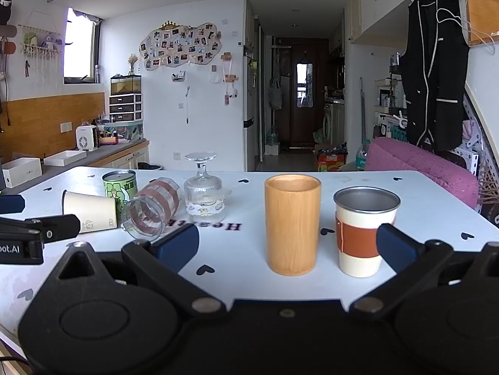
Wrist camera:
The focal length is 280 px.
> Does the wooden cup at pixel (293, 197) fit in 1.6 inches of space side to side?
nope
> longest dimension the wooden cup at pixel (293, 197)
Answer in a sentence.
It's about 5.0 inches long.
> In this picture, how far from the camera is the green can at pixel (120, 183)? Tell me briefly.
Depth: 17.0 inches.
